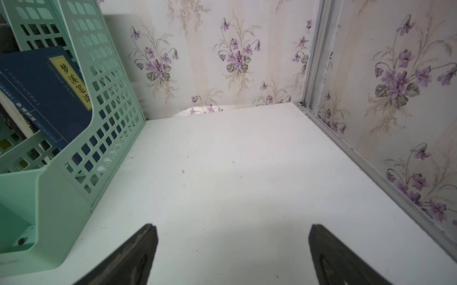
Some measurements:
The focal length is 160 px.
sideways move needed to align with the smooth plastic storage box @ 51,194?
left 0.203 m

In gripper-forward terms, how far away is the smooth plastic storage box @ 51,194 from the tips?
0.074 m

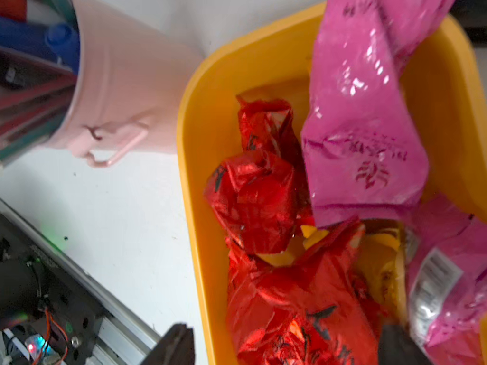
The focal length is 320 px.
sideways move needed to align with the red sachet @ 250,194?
left 0.014 m

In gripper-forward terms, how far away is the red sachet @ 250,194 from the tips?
0.071 m

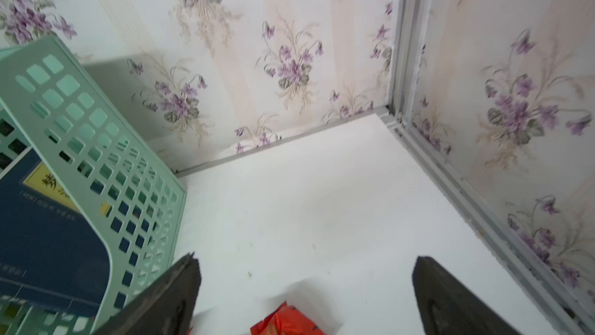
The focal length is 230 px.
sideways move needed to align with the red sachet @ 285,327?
left 0.015 m

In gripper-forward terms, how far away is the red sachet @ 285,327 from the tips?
0.059 m

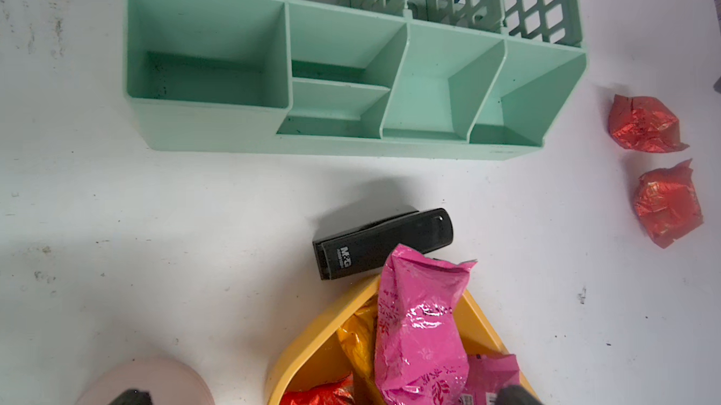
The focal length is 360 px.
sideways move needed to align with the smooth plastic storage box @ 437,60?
right 0.087 m

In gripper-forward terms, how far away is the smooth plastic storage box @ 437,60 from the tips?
0.237 m

